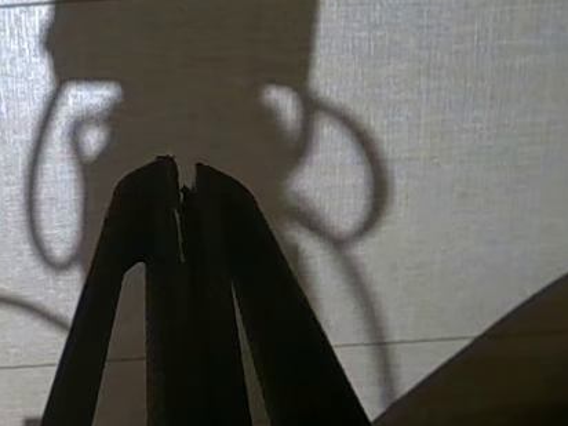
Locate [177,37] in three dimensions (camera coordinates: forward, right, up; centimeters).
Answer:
(44.7, -5.4, 8.8)

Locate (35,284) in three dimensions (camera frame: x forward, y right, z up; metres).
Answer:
(0.471, -0.134, -0.038)

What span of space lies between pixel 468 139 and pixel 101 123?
0.619 ft

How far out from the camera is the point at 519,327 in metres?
0.53

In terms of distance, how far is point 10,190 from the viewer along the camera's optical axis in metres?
0.45

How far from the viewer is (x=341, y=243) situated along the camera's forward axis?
1.623 ft

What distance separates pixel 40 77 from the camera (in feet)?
1.44

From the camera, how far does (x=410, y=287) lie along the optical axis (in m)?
0.51

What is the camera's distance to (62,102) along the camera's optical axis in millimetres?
445

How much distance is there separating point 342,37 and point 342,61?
1.2 centimetres

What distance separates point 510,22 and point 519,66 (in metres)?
0.02

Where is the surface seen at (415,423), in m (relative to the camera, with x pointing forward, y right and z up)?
(0.536, 0.073, -0.121)

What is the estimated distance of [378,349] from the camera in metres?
0.52

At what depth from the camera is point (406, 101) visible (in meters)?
0.48

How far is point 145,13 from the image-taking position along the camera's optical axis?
1.445ft
